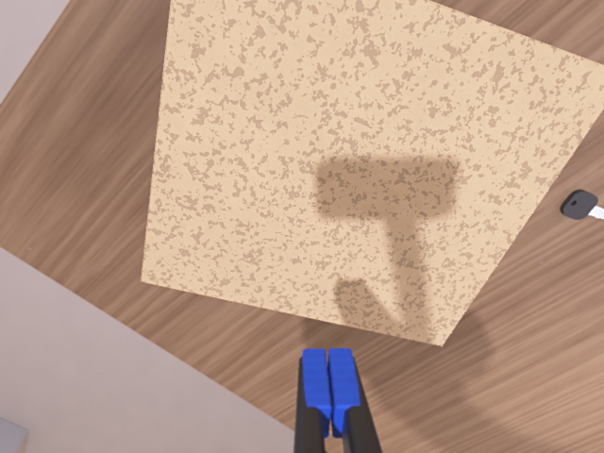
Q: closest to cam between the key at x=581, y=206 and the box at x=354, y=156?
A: box
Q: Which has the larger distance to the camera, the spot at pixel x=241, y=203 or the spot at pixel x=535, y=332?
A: spot at pixel x=535, y=332
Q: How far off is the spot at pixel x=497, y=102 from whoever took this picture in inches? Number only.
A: 6
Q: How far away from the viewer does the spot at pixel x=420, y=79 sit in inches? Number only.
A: 6
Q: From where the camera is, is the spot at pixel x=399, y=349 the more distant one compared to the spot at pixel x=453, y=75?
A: yep
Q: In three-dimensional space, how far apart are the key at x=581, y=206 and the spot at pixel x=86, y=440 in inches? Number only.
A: 97
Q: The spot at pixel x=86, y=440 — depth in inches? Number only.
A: 77
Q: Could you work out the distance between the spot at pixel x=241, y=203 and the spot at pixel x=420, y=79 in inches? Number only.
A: 4
